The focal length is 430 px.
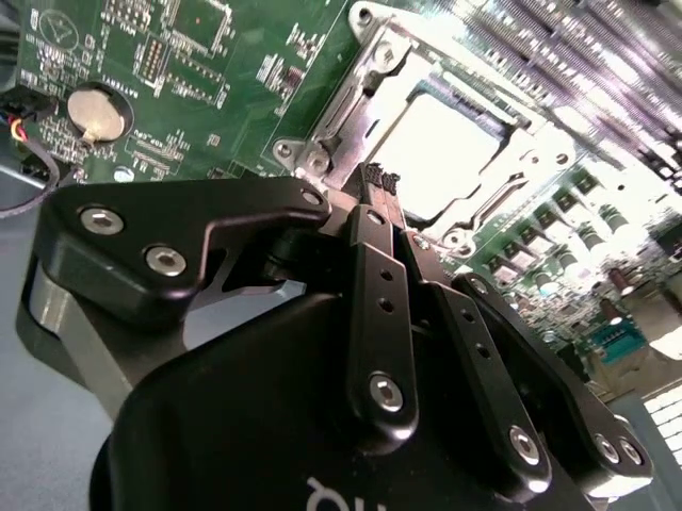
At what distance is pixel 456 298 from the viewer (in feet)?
0.345

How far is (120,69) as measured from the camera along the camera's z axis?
0.487 ft

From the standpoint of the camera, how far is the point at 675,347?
0.193m

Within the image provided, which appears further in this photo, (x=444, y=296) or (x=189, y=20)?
(x=189, y=20)

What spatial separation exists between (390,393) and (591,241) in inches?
6.27

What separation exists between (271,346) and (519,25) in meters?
0.128

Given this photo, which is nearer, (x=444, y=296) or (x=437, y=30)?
(x=444, y=296)

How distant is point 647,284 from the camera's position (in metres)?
0.206

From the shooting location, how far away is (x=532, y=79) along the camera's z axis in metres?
0.145

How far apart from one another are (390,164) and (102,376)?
12.2 centimetres

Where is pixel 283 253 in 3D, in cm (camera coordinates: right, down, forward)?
(-1.4, 0.0, 11.1)

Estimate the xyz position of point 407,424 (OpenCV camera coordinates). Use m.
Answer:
(0.011, 0.026, 0.065)

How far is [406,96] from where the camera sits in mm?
145

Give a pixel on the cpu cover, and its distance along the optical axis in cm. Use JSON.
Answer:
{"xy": [368, 80], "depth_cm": 14.4}

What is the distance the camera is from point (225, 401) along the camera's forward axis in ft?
0.203

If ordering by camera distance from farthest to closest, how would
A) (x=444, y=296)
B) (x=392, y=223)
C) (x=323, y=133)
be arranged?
(x=323, y=133), (x=392, y=223), (x=444, y=296)

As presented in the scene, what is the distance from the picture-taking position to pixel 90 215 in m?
0.072

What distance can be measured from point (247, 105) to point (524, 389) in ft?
0.426
